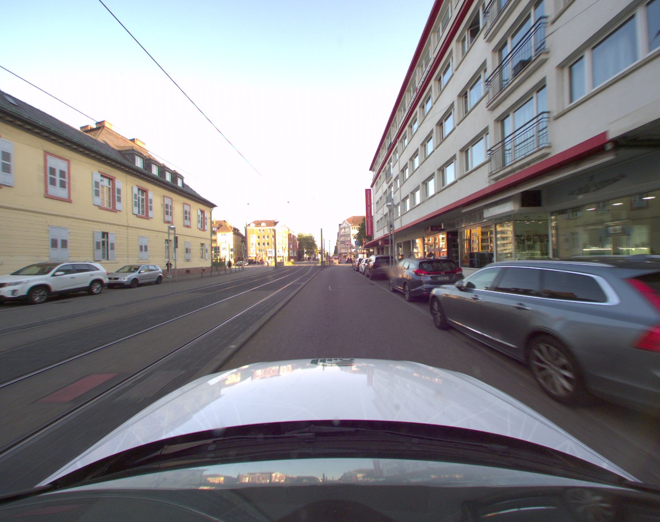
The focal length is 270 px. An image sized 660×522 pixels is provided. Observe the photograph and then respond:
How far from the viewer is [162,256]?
25.6m

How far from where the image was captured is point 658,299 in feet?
7.05

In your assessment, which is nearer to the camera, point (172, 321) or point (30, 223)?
point (172, 321)

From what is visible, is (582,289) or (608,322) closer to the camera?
(608,322)

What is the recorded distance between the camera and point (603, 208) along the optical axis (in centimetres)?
798

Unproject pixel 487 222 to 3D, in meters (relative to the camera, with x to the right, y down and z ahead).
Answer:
(6.78, -1.62, 11.55)

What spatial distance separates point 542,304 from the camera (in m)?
3.05

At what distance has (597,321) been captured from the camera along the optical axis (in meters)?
2.37

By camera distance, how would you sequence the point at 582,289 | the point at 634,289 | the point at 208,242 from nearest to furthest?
the point at 634,289
the point at 582,289
the point at 208,242

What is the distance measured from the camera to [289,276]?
23415 millimetres

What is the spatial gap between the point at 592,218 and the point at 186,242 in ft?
106

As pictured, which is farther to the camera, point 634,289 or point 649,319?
point 634,289

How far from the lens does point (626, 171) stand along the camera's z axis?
5.87m

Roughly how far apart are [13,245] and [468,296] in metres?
20.7

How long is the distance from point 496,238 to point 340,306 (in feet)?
24.0

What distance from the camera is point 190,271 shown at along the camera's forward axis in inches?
1206

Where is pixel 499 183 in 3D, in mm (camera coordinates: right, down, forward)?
(5062, -2284, 8002)

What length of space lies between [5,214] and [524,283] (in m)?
21.4

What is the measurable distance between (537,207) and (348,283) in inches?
383

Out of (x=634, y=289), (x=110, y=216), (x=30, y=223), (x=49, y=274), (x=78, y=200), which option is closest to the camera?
(x=634, y=289)

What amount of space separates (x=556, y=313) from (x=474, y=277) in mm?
1909

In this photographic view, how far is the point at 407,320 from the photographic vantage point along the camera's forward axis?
665 cm

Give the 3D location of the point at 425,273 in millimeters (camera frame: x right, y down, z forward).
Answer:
(2959, 389, 8297)
